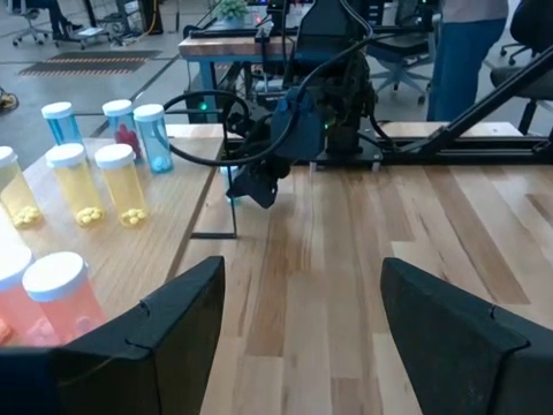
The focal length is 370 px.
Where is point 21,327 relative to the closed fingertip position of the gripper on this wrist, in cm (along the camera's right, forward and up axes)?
(-14.7, 8.9, -4.5)

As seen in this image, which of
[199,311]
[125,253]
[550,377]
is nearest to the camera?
[550,377]

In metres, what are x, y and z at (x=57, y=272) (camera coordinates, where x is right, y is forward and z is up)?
(-0.102, 0.172, -0.030)

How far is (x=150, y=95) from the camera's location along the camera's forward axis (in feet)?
10.991

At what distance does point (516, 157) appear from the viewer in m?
0.627

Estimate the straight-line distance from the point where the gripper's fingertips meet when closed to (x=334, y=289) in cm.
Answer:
32.7

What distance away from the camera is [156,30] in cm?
528.6

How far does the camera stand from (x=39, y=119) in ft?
9.904

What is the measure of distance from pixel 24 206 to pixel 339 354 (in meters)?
0.305

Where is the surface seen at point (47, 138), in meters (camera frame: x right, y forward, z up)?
(-1.669, 2.706, 0.499)

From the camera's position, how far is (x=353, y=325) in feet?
1.258

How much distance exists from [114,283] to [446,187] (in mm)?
513

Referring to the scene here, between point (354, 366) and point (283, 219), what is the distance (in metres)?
0.238

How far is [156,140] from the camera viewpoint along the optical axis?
357 mm

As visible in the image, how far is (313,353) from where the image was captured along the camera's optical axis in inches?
14.13

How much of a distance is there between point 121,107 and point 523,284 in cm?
46.7

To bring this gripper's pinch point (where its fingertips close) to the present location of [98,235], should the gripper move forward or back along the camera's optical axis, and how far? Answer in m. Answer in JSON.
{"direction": "forward", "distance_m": 0.177}

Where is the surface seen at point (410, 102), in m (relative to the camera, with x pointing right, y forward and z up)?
(1.034, 2.876, 0.812)

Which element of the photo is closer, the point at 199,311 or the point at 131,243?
the point at 199,311

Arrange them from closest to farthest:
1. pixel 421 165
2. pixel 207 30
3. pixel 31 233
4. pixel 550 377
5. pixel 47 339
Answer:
pixel 550 377, pixel 47 339, pixel 31 233, pixel 421 165, pixel 207 30

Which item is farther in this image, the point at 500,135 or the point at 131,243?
the point at 500,135

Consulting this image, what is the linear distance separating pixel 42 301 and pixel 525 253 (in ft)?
1.673

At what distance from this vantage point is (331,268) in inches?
17.81

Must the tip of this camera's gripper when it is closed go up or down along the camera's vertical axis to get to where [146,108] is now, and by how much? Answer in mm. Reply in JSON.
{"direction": "up", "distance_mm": 112}

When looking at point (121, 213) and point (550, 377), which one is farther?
point (121, 213)

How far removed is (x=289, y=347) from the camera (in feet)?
1.196

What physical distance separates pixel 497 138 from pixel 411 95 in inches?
100.66
